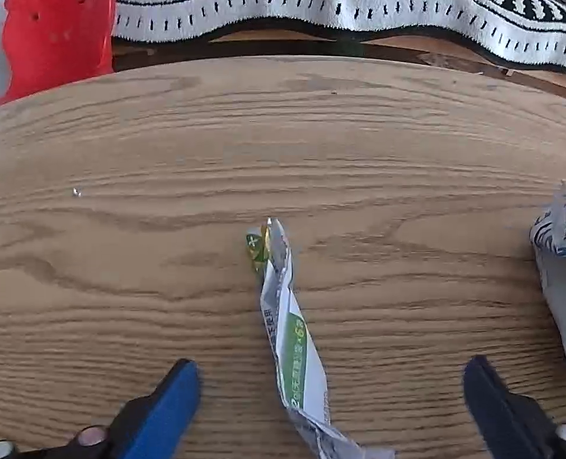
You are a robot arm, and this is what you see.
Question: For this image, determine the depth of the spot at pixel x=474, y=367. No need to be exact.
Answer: Roughly 9 cm

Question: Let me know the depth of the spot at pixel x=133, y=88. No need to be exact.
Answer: Roughly 26 cm

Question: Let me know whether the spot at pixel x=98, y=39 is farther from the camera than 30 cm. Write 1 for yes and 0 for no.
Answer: 1

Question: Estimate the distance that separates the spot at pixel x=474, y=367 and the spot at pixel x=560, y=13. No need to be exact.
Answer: Roughly 104 cm

